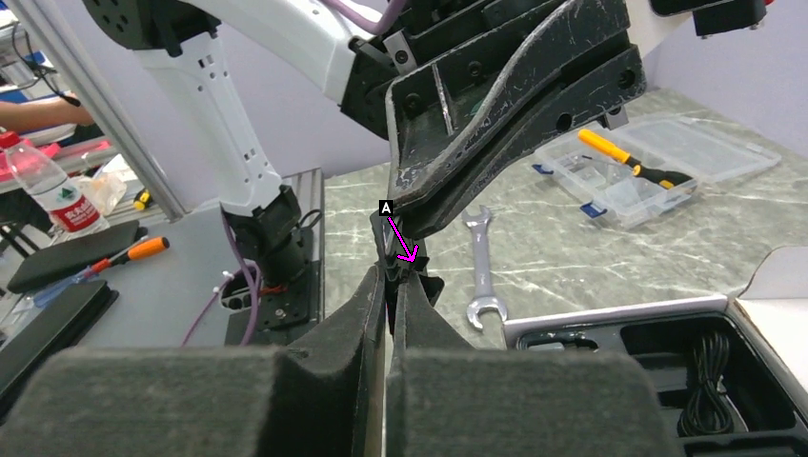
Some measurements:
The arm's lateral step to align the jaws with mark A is 0.6 centimeters right.
